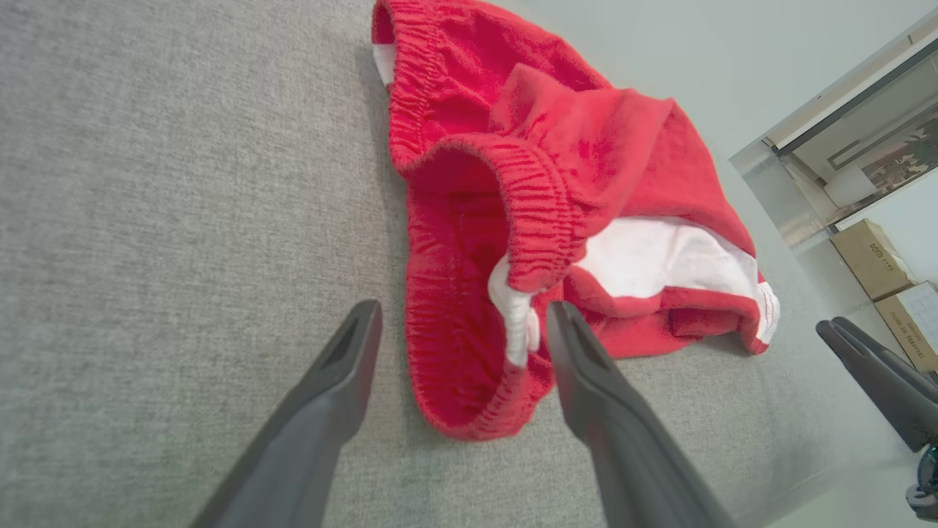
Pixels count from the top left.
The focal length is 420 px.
What's the range from the camera to the cardboard box @ (865, 248) (m)? Answer: 2.59 m.
how long the cardboard box @ (865, 248) in real life
(Unit: m) Answer: 0.50 m.
